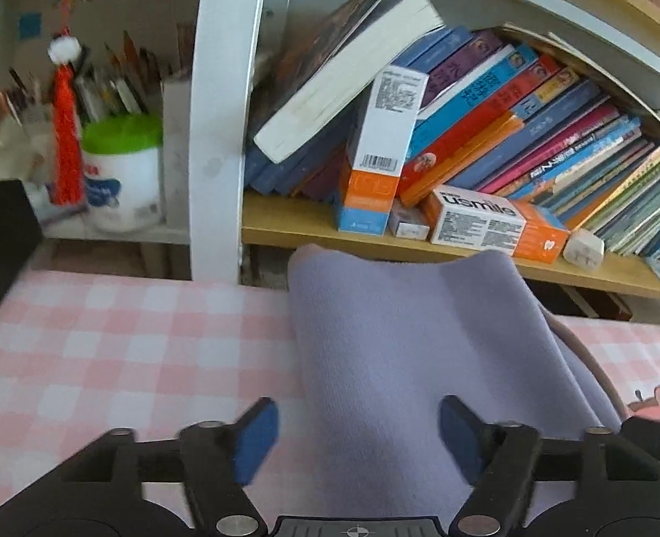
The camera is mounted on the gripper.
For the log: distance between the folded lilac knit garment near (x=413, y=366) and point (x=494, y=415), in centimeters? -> roughly 5.1 centimeters
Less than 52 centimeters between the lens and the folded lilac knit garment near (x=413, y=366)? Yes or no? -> yes
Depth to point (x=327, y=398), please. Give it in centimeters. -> Close to 18.4 centimeters.
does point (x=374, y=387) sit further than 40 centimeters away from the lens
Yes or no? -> no
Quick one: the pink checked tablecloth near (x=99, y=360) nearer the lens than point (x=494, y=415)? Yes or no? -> no
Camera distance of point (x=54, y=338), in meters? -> It's 0.247 meters away.
